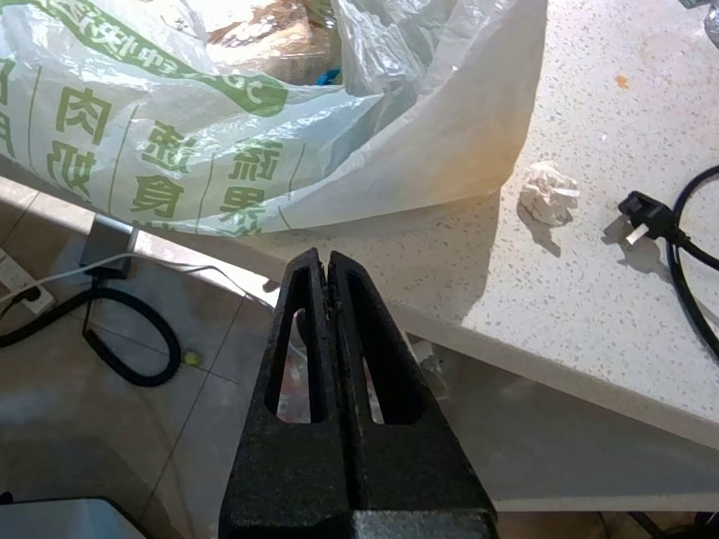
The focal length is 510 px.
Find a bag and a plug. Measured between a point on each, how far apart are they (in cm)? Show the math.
Bag: pixel (201, 148), depth ≈ 26.9 cm
Plug: pixel (649, 215), depth ≈ 35.4 cm
Gap in the image plane ≈ 30.0 cm
Depth gap = 35.4 − 26.9 = 8.5 cm
Straight-line distance = √(gap in the image plane² + depth gap²) = √(30.0² + 8.5²) = 31.2 cm
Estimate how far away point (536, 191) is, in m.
0.368
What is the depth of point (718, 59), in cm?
46.6
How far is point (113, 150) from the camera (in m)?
0.254
